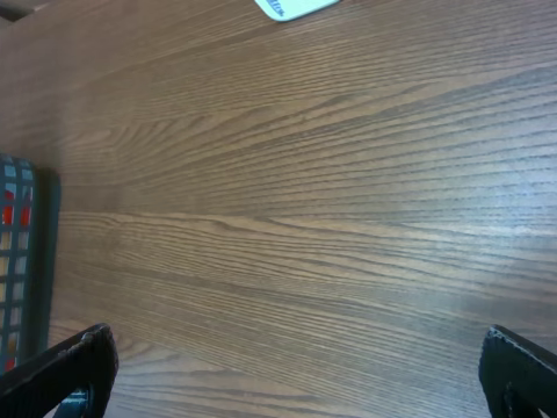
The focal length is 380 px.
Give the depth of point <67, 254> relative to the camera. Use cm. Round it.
59 centimeters
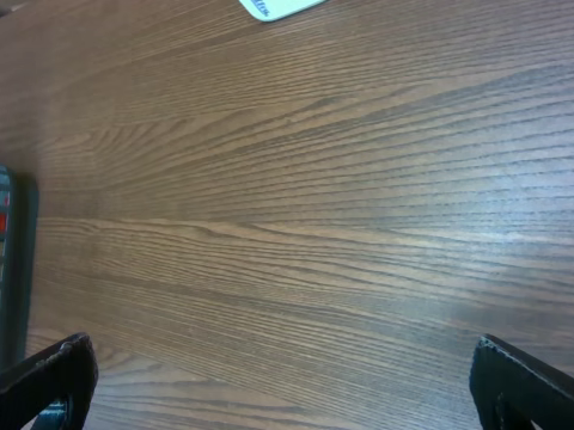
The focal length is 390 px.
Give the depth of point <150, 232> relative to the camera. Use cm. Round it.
46 centimeters
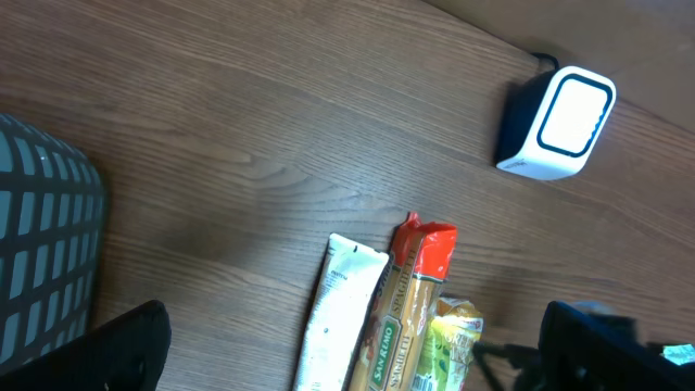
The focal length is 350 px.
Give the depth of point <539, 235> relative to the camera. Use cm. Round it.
48 centimeters
